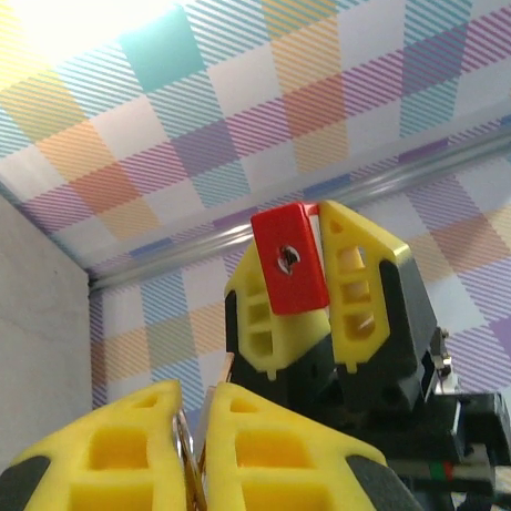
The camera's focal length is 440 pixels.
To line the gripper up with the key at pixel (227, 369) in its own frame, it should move 1 in to the right and 2 in down.
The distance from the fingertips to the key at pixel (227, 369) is 3 in.
